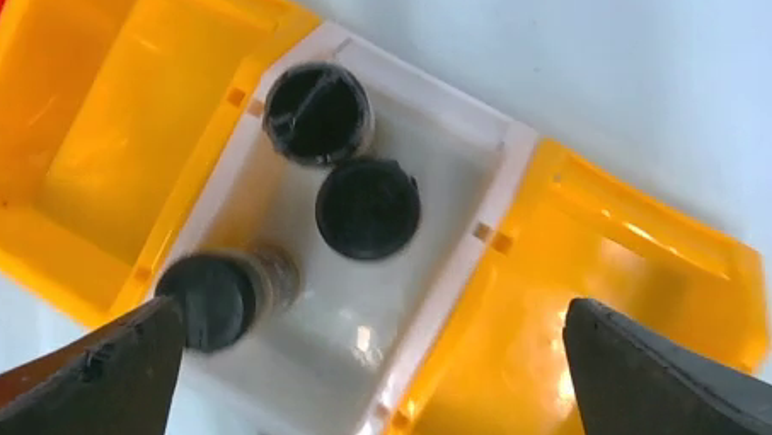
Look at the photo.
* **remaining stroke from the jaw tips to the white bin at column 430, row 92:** 7.0 inches
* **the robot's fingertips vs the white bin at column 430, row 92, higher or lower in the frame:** lower
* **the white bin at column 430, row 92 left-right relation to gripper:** right
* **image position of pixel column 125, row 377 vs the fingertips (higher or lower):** lower
